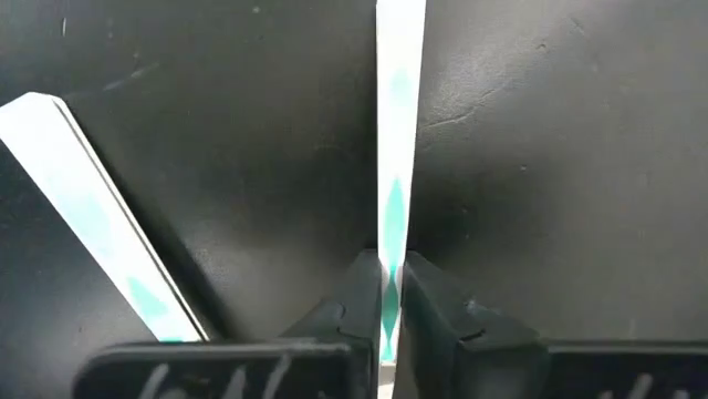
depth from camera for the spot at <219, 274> Approximately 10.5 centimetres.
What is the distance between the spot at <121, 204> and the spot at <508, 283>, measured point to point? Approximately 10.9 centimetres.
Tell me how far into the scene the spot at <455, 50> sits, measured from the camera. Approximately 8.5 centimetres.
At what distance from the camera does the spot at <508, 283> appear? Approximately 10.3 centimetres.
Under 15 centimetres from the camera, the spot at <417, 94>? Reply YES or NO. YES.
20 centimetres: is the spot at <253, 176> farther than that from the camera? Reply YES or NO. NO.
